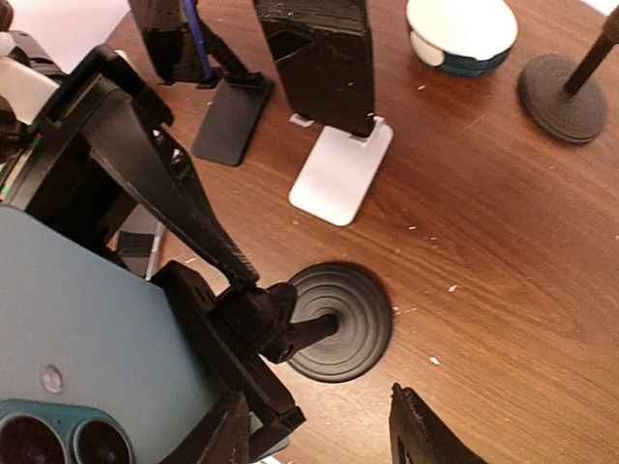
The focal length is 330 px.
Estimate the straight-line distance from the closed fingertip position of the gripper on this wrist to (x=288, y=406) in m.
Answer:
0.012

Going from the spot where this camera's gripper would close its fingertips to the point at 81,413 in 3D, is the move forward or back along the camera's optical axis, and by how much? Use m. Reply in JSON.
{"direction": "back", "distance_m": 0.045}

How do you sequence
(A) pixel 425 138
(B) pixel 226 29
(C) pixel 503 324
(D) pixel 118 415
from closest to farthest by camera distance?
1. (D) pixel 118 415
2. (C) pixel 503 324
3. (A) pixel 425 138
4. (B) pixel 226 29

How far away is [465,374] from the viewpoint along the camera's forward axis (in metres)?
0.254

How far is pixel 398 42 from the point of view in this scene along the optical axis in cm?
30.9

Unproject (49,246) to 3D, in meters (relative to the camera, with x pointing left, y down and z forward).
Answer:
(0.064, 0.004, 0.061)

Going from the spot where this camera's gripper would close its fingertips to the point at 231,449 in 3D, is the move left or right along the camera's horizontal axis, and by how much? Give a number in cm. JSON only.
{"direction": "left", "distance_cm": 2.4}

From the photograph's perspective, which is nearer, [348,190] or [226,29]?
[348,190]

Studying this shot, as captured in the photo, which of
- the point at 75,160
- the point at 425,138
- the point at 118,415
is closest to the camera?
the point at 118,415

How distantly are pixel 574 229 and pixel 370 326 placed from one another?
0.216 m

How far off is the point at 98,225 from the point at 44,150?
44mm

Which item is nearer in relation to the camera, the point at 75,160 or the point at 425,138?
the point at 75,160

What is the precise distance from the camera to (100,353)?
0.200 ft

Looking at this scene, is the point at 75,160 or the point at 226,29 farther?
the point at 226,29

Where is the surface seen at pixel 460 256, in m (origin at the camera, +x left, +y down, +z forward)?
(-0.129, 0.024, 0.269)

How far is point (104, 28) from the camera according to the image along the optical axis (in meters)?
0.460

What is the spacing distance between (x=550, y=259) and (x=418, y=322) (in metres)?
0.139

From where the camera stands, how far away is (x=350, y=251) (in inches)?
11.55

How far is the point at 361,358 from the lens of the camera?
0.270 metres

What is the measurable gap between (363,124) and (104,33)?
576 mm

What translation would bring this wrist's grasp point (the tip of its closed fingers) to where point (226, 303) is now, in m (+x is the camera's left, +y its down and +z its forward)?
(0.030, -0.031, 0.010)

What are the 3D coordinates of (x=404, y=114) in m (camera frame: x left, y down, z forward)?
(-0.088, -0.112, 0.297)

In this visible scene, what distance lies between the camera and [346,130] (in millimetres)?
232

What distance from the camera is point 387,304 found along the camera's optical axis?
272 millimetres

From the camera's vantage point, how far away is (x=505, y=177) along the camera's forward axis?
267 mm

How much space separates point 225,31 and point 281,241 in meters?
0.290

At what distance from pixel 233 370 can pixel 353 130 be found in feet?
0.612
